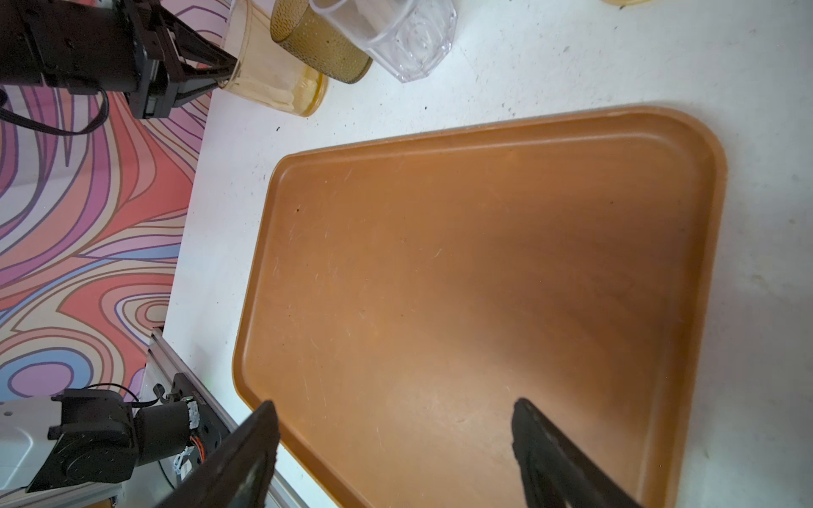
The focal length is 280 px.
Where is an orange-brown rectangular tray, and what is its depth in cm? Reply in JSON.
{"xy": [478, 267], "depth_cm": 18.5}
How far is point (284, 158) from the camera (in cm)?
34.7
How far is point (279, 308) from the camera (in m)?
0.318
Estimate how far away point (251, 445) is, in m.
0.077
